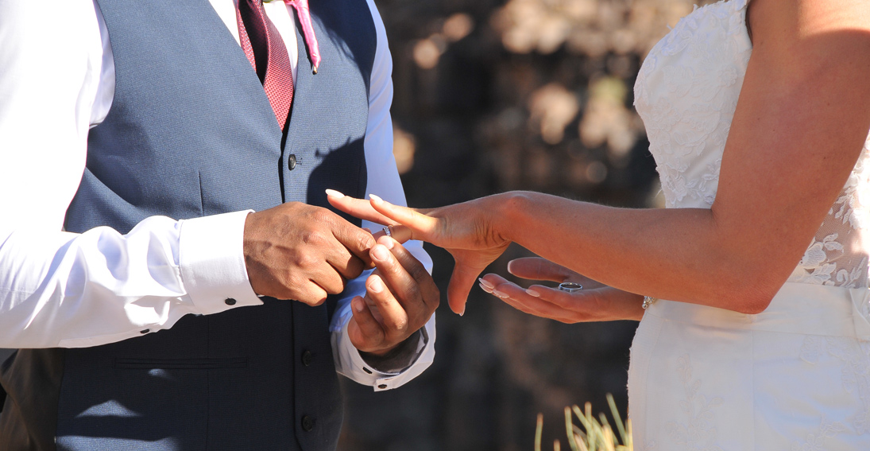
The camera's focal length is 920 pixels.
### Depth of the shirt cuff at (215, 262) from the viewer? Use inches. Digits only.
31.3

